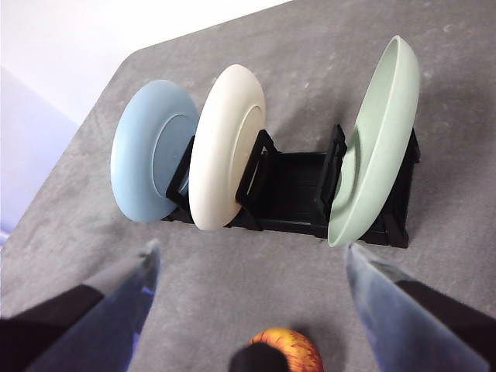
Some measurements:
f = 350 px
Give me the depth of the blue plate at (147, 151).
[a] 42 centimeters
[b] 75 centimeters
a
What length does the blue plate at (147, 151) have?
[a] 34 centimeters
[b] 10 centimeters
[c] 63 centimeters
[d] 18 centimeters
d
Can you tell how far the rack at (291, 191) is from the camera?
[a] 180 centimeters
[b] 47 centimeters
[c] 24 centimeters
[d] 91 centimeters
b
